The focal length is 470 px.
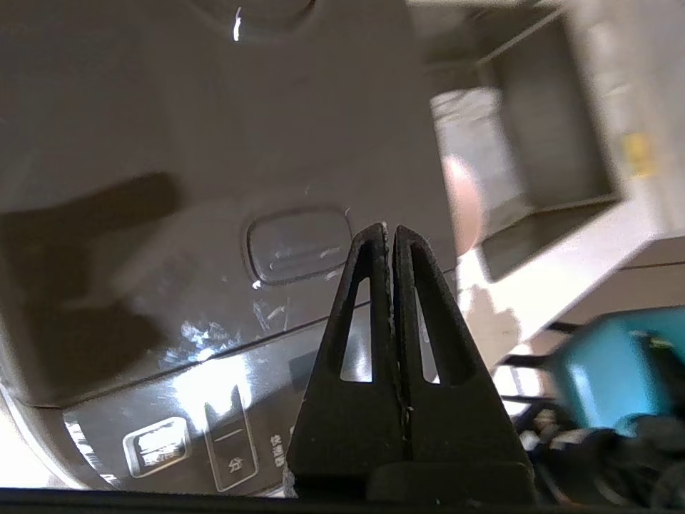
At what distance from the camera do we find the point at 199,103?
0.212 metres

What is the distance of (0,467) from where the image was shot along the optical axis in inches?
11.99

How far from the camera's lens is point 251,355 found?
0.707 ft

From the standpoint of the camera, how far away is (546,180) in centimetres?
92.3

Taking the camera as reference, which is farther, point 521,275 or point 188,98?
point 521,275

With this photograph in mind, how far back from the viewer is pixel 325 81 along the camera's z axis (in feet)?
0.809

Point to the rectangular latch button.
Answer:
[299,246]

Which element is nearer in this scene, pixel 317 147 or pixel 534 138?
pixel 317 147

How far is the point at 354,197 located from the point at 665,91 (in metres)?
0.956

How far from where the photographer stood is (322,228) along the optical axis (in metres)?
0.238

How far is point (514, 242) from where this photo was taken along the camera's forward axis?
0.776m

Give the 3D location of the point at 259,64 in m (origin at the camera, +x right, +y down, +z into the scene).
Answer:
(-0.041, -0.094, 0.229)

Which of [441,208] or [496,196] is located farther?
[496,196]

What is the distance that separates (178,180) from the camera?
0.669 ft

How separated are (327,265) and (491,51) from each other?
2.924 ft

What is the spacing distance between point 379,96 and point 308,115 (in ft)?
0.161

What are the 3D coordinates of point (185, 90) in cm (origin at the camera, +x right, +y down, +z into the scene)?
(-7.0, -7.5, 20.9)
